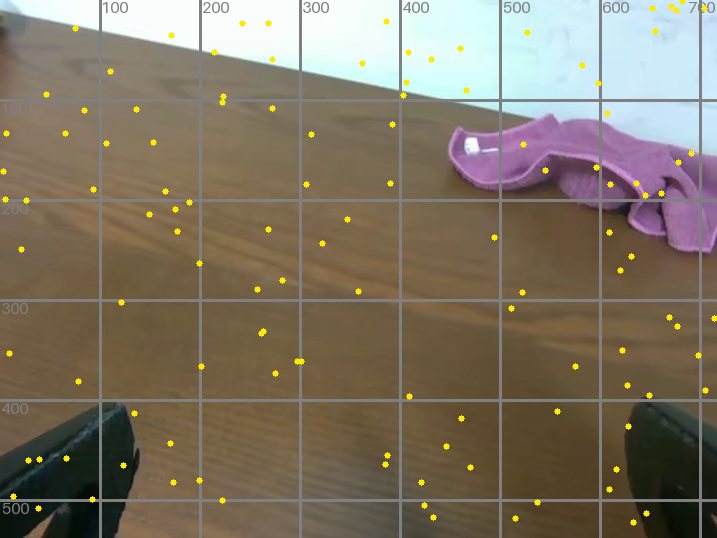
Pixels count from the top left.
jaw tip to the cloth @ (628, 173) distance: 409 millimetres
